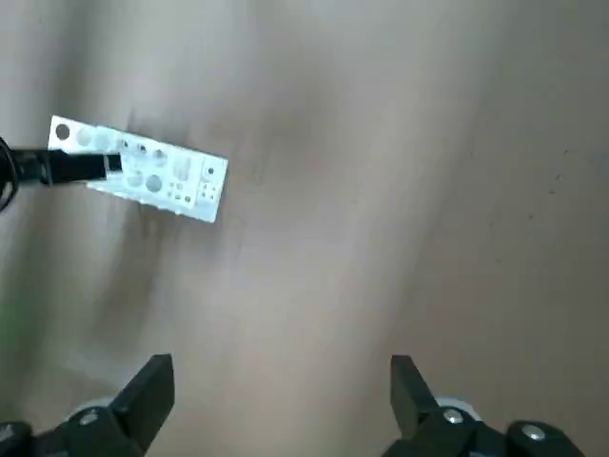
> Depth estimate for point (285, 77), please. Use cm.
It's 53.3 centimeters away.
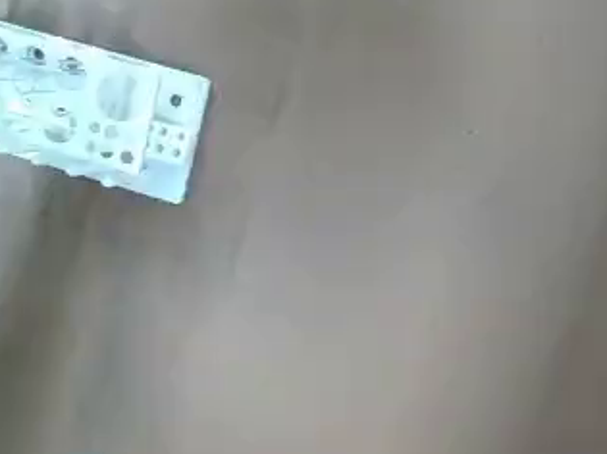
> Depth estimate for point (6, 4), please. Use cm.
It's 60.0 centimeters away.
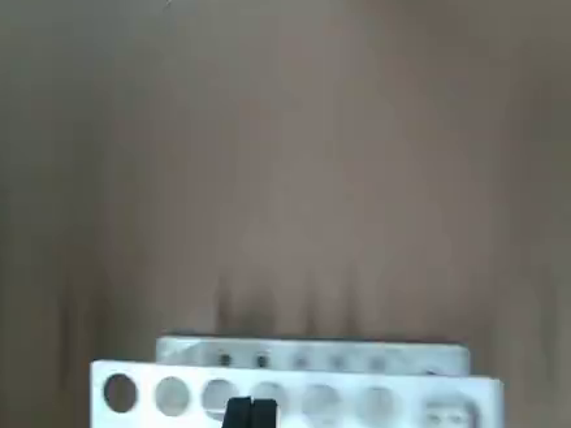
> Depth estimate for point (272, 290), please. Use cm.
It's 35.9 centimeters away.
